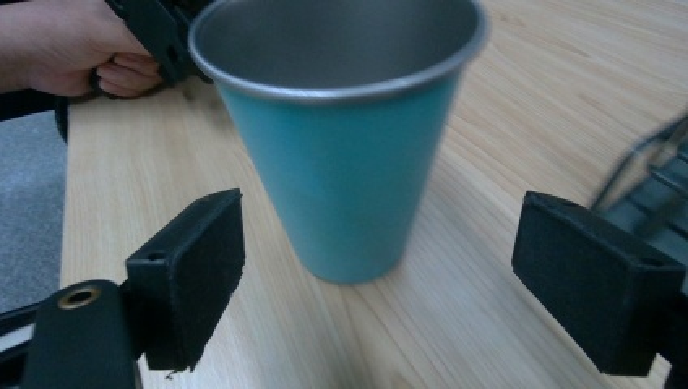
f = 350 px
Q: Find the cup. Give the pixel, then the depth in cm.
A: (344, 153), 10.2 cm
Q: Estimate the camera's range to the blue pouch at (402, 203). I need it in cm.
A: This photo doesn't show any blue pouch.
